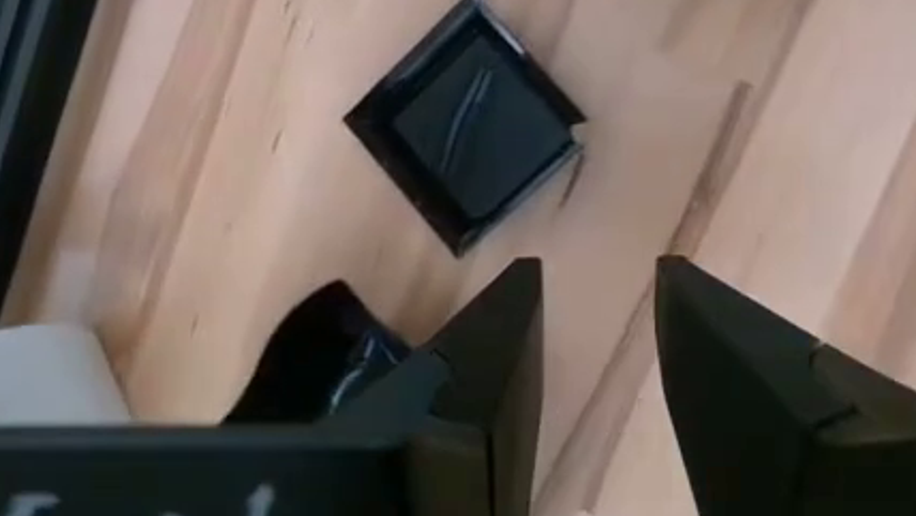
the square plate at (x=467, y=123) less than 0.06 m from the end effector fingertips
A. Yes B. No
B. No
